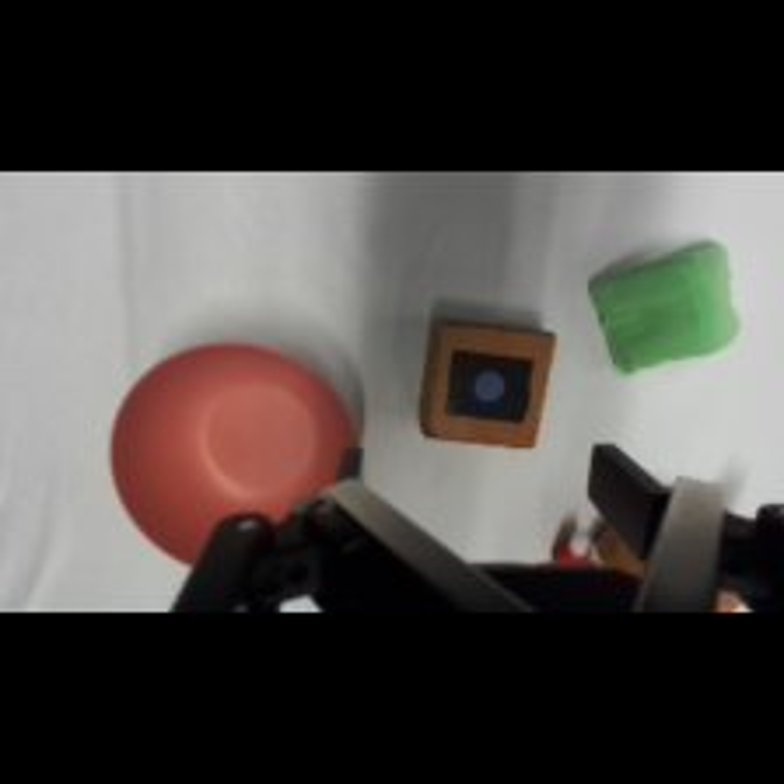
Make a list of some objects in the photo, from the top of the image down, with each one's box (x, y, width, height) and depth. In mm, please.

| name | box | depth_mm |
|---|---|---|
| green cloth | [592, 242, 146, 132] | 295 |
| brown wooden block | [420, 322, 136, 126] | 311 |
| red bowl | [112, 346, 245, 218] | 349 |

